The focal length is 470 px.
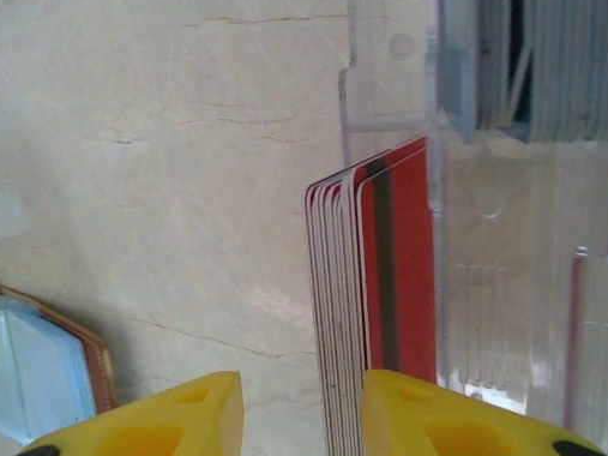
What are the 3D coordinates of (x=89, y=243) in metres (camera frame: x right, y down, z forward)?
(-0.098, 0.007, 0.213)

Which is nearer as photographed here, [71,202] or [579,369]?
[579,369]

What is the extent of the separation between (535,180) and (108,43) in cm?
15.5

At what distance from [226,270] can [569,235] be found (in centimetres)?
11.4

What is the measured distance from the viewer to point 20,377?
24.9 centimetres

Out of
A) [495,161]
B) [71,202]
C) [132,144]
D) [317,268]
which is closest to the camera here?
[317,268]

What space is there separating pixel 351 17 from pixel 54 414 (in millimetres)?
236

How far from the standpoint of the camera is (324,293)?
9.4 centimetres

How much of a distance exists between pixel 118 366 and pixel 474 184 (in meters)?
0.19

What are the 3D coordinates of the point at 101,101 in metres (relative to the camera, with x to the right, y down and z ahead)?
(-0.081, -0.050, 0.184)

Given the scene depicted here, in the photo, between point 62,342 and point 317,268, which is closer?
point 317,268

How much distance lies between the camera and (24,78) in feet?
0.66

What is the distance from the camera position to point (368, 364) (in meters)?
0.09

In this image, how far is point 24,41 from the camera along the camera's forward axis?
0.641 ft

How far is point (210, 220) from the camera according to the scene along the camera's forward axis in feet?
0.58

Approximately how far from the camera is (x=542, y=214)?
0.402 feet

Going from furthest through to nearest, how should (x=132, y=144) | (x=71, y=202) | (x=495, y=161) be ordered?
(x=71, y=202), (x=132, y=144), (x=495, y=161)

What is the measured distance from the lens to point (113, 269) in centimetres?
21.1

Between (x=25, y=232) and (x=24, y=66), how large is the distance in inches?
3.27

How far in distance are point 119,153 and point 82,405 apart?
0.12 metres

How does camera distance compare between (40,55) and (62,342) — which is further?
(62,342)

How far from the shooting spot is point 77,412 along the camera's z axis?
8.94 inches

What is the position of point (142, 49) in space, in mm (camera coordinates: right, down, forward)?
(-59, -65, 167)
